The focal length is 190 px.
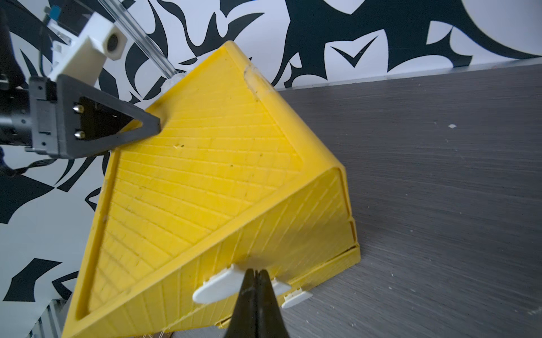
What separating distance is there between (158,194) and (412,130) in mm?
358

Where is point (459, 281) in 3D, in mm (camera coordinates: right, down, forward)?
(208, 109, 199)

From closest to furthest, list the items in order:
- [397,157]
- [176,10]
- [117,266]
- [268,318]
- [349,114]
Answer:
[268,318] < [117,266] < [397,157] < [349,114] < [176,10]

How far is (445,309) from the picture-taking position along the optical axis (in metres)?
0.19

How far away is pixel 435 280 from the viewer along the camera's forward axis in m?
0.21

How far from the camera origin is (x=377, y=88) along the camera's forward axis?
0.37 m

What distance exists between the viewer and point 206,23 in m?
0.48

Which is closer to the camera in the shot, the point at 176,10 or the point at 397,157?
the point at 397,157

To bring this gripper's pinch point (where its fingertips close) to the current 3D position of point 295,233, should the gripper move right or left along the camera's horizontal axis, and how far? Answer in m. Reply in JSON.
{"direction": "right", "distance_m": 0.021}

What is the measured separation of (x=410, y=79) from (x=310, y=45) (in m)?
0.21

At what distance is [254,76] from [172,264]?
0.13m

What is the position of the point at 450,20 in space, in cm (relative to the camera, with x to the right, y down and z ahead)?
(29.5, -21.7, 29.5)

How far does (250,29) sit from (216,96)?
0.37 m

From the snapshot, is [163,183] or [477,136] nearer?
[163,183]

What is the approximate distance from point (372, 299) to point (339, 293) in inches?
1.41

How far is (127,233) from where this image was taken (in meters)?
0.14

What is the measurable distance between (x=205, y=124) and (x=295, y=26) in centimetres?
36.8

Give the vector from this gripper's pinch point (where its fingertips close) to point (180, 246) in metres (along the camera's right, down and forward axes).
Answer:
(-0.047, -0.010, 0.015)

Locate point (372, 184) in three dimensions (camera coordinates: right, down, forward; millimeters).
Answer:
(169, 19, 287)

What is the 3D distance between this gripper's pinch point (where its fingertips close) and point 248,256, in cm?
2.2

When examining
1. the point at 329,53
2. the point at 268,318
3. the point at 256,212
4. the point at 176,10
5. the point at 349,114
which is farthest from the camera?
the point at 176,10

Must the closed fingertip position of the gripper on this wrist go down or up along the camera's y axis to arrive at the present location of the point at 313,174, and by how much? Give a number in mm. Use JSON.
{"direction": "up", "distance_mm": 49}

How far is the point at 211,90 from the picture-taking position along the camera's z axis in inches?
7.06

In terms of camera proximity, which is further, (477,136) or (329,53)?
(329,53)

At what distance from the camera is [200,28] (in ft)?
1.63

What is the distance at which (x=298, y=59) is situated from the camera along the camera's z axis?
0.46 meters

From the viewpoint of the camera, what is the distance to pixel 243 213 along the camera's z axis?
0.316ft
